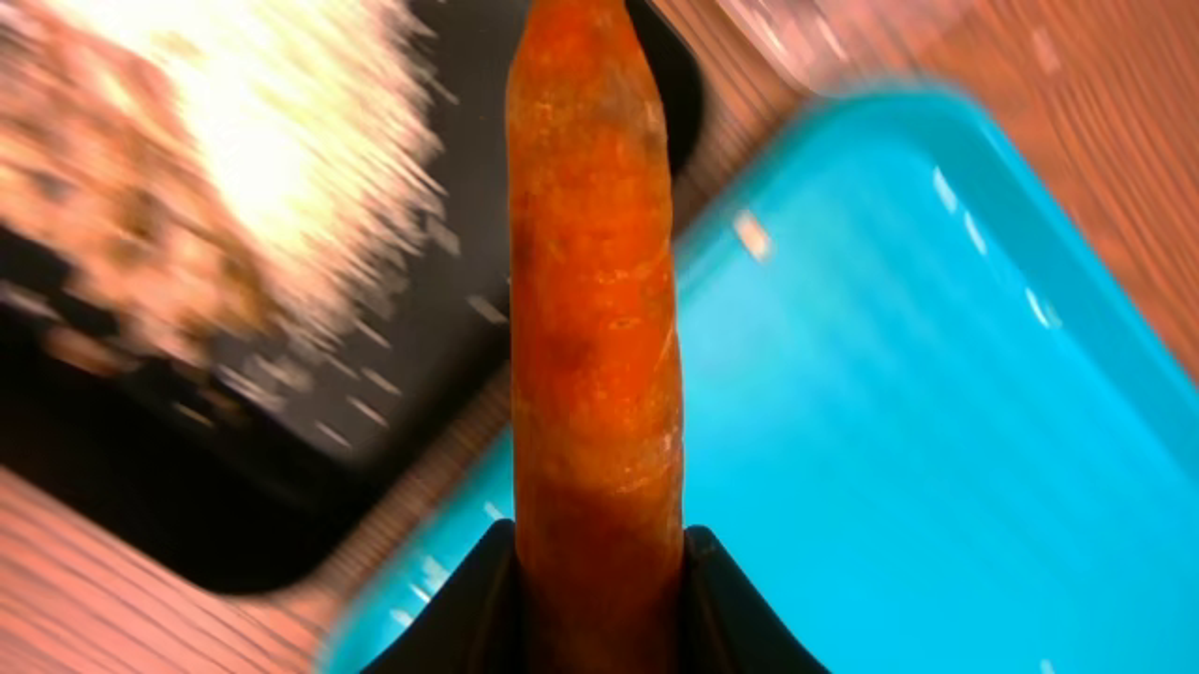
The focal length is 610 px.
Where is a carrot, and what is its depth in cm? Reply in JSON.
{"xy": [596, 377], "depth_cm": 7.2}
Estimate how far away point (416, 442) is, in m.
0.198
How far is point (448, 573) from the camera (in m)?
0.209
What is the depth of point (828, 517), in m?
0.227
